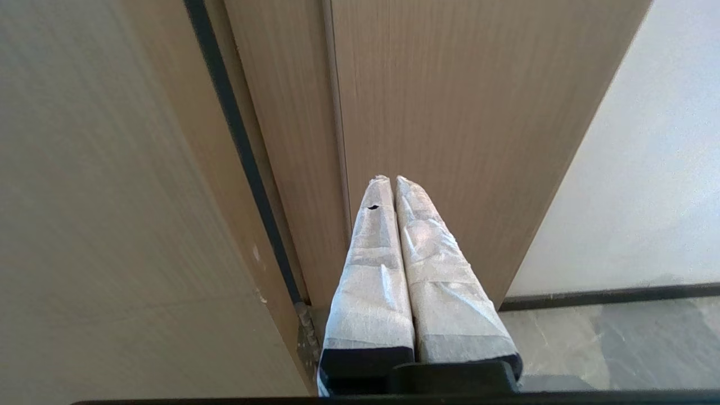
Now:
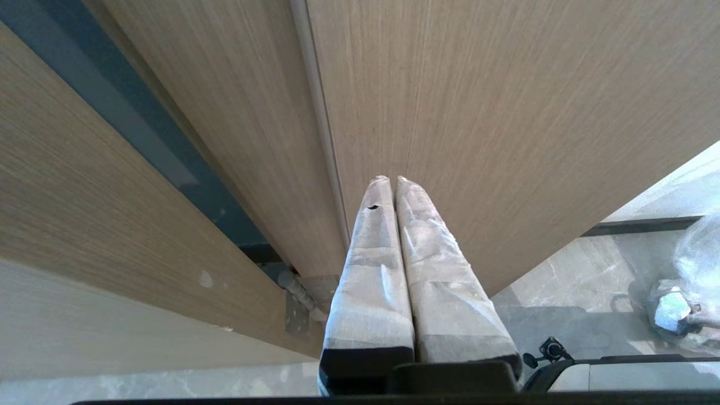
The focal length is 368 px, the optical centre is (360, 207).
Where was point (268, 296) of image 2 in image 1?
[287, 307]
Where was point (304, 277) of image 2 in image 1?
[314, 307]
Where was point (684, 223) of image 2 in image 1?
[658, 294]
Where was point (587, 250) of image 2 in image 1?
[574, 320]
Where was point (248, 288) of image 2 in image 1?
[277, 285]
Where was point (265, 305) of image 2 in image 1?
[285, 310]
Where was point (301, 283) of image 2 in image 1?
[311, 316]
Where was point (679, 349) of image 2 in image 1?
out of view
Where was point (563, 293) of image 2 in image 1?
[556, 360]
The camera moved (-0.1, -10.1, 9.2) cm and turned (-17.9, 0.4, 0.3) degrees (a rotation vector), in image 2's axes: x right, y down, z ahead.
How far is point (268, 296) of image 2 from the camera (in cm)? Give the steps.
In image 1: (287, 307)
Lens distortion: small
Corrected for the turn = (287, 307) rotated by (17.9, -0.4, -0.3) degrees = (287, 190)
Parallax in y = 190 − 296 = -106 px
Pixels from centre = 190 − 207 = -17 px
Depth = (focal length × move down − pixels from centre × move ahead) ÷ parallax = (368 × (-10.1) − (-17) × 9.2) ÷ (-106) = (-3716.8 − (-156.4)) ÷ (-106) = -3560.4 ÷ (-106) = 33.6 cm
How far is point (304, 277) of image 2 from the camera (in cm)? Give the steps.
In image 1: (314, 307)
Lens distortion: small
Corrected for the turn = (314, 307) rotated by (17.9, -0.4, -0.3) degrees = (313, 190)
Parallax in y = 190 − 277 = -87 px
Pixels from centre = 190 − 207 = -17 px
Depth = (focal length × move down − pixels from centre × move ahead) ÷ parallax = (368 × (-10.1) − (-17) × 9.2) ÷ (-87) = (-3716.8 − (-156.4)) ÷ (-87) = -3560.4 ÷ (-87) = 40.9 cm
